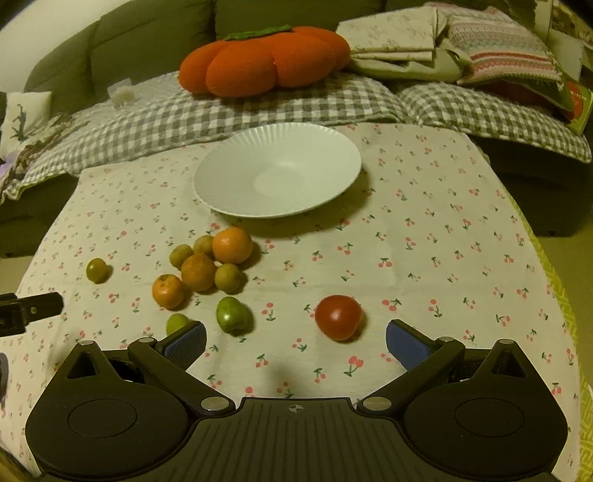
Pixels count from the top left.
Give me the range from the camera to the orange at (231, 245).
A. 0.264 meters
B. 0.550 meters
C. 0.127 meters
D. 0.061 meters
A
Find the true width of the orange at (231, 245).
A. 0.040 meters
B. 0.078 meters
A
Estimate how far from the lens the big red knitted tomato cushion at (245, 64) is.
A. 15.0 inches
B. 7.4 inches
A
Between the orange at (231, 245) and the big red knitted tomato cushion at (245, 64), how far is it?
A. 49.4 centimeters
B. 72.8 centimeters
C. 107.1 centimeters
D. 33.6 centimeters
D
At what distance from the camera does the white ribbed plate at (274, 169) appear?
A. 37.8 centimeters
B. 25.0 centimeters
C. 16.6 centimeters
A
